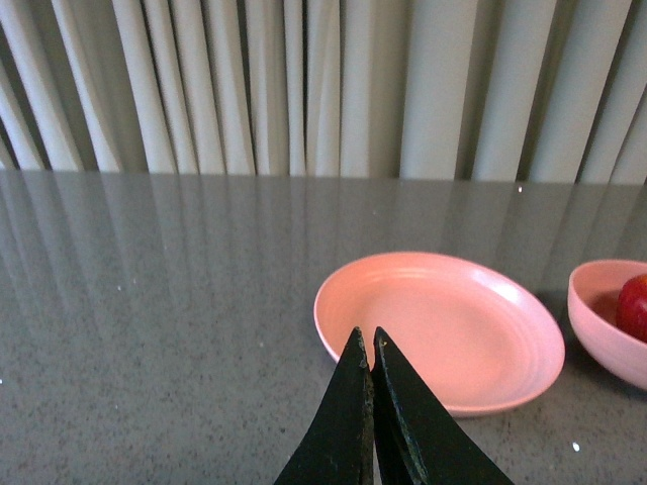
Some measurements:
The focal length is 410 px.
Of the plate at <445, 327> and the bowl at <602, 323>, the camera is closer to the bowl.
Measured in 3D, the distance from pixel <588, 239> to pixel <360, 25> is 43.4 centimetres.
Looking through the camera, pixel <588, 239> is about 52.0 centimetres away.
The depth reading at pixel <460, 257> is 47.1 centimetres.
